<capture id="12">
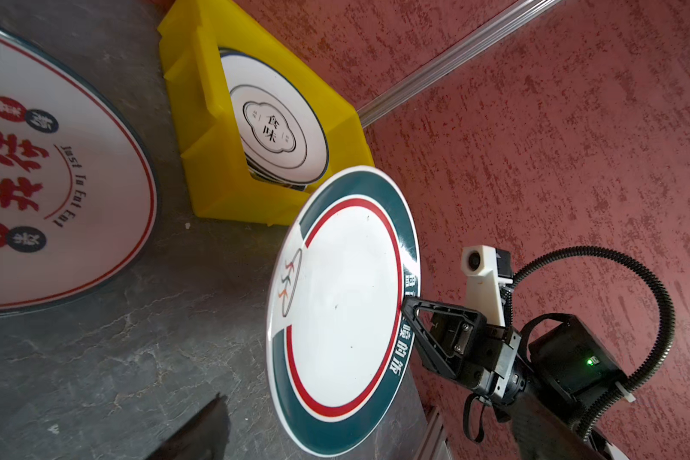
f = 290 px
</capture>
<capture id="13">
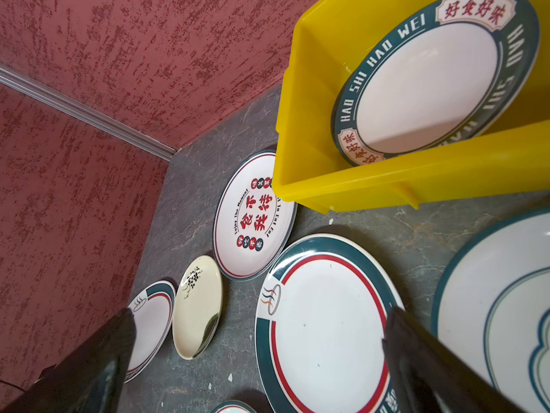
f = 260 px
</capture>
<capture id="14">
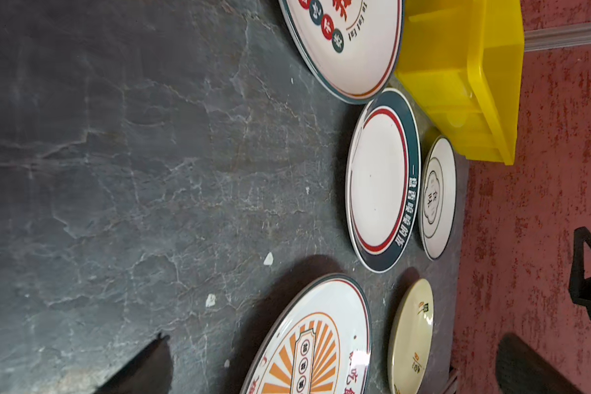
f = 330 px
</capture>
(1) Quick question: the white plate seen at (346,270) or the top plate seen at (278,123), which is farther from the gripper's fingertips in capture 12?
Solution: the top plate
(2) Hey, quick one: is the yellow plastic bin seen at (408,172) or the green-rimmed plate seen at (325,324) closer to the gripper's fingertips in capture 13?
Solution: the yellow plastic bin
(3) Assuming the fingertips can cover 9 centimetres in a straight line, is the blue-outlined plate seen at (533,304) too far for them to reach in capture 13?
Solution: yes
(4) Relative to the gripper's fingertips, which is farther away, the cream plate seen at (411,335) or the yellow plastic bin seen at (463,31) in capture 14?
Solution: the cream plate
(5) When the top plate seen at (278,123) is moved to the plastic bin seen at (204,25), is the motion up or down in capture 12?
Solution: up
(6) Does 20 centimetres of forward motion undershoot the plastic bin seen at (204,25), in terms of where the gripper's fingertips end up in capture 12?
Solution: yes
